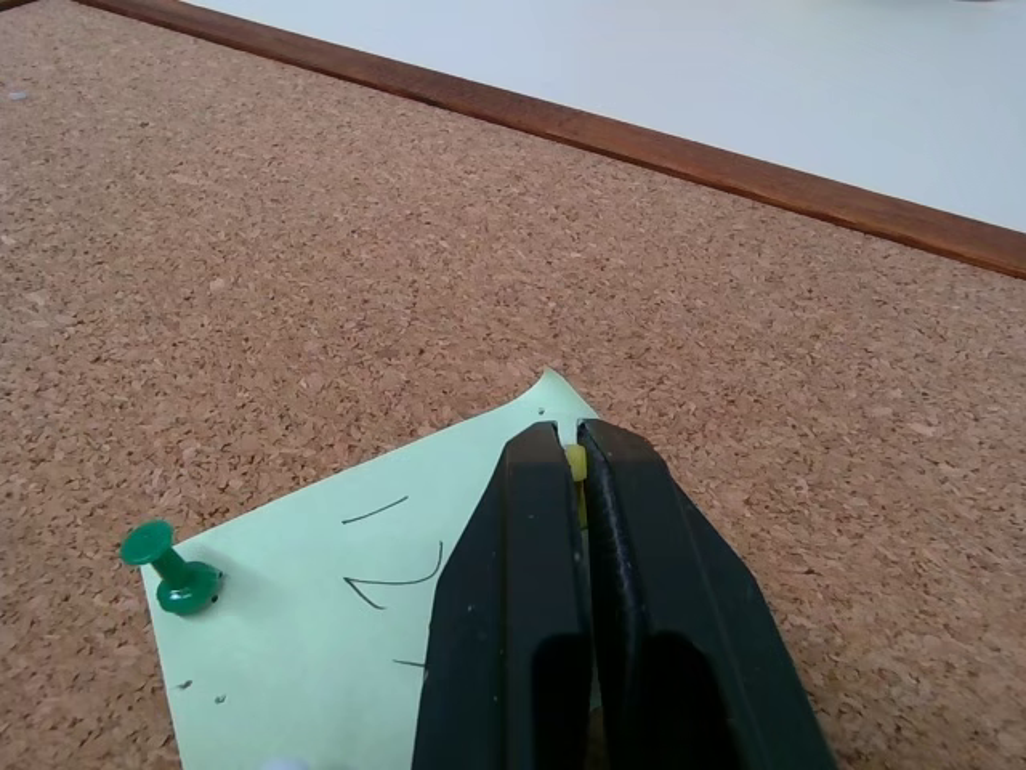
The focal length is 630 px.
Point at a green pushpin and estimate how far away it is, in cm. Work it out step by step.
Pixel: (189, 584)
Edge pixels: (130, 533), (207, 605)
Apparent span = sqrt((207 - 130)**2 + (605 - 533)**2) = 105 px
Actual span ~ 1.5 cm
Depth = focal length * actual span / apparent span = 630 * 1.5 / 105 = 9.0 cm
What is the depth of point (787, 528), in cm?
10.2
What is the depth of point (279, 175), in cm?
16.5
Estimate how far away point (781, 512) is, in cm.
10.4
